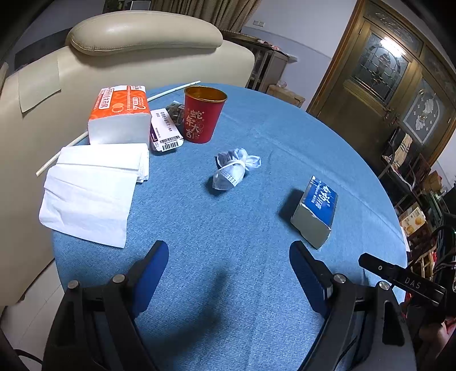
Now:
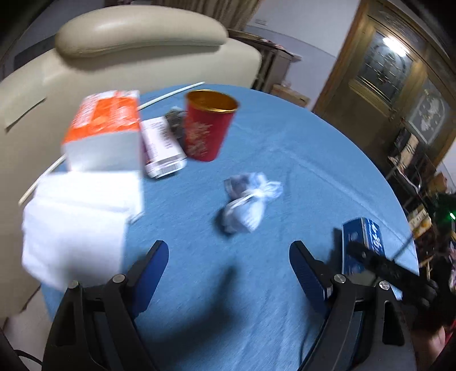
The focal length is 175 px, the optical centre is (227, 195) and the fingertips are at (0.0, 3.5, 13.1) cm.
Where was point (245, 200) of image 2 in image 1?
[228, 166]
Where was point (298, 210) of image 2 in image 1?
[277, 183]
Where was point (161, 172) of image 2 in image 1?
[164, 148]
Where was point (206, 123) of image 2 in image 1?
[199, 110]
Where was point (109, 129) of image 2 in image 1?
[126, 111]
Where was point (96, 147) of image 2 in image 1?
[116, 124]
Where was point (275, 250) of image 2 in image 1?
[255, 210]
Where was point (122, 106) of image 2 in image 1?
[134, 96]
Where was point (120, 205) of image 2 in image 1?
[132, 167]
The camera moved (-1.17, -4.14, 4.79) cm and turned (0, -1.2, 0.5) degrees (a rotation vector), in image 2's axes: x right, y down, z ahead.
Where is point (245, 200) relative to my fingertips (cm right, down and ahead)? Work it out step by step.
Same point in image 1: (228, 166)
Lens distortion: small
Without the rotation = (228, 166) rotated by (0, 1.2, -0.5) degrees = (231, 166)
Parallax in y = 166 − 200 = -34 px
Pixels from centre = 166 − 195 = -29 px
Depth = (focal length × move down − pixels from centre × move ahead) ÷ parallax = (175 × (-4.14) − (-29) × 4.79) ÷ (-34) = (-724.5 − (-138.91)) ÷ (-34) = -585.59 ÷ (-34) = 17.2 cm
Right of the camera = (x − centre x) × depth ÷ focal length = (245 − 227) × 17.2 ÷ 175 = 1.8 cm
Down from the camera = (y − centre y) × depth ÷ focal length = (200 − 195) × 17.2 ÷ 175 = 0.5 cm
From the fingertips = (right, down, depth) − fingertips = (1.8, 0.5, 17.2) − (0.0, 3.5, 13.1) = (1.8, -3.0, 4.1) cm
Between the fingers? no
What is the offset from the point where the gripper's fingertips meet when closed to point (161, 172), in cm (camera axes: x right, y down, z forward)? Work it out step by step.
Same point in image 1: (164, 148)
Lens distortion: too large to triangulate
Depth ≈ 19.2 cm
Right of the camera ≈ -7.6 cm
Down from the camera ≈ -2.7 cm
From the fingertips = (right, down, depth) − fingertips = (-7.6, -2.7, 19.2) − (0.0, 3.5, 13.1) = (-7.6, -6.2, 6.1) cm
Between the fingers? no
